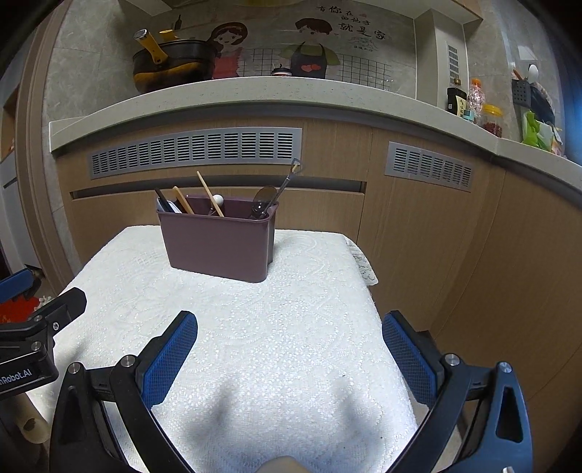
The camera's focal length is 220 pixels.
**Estimate depth: the spot at pixel (99, 229).
(a) 509 millimetres
(b) 1692 millimetres
(c) 928 millimetres
(d) 279 millimetres**
a

**Which object has the greater depth, the spot at pixel (124, 277) or the spot at pixel (382, 415)?
(a) the spot at pixel (382, 415)
(b) the spot at pixel (124, 277)**
b

**How much deeper does the spot at pixel (414, 213) sit in the image than the spot at pixel (239, 293)?
(a) 180 millimetres
(b) 388 millimetres
(c) 265 millimetres
(d) 123 millimetres**
a

**The spot at pixel (114, 298): less than 200 millimetres from camera?
(a) No
(b) Yes**
a

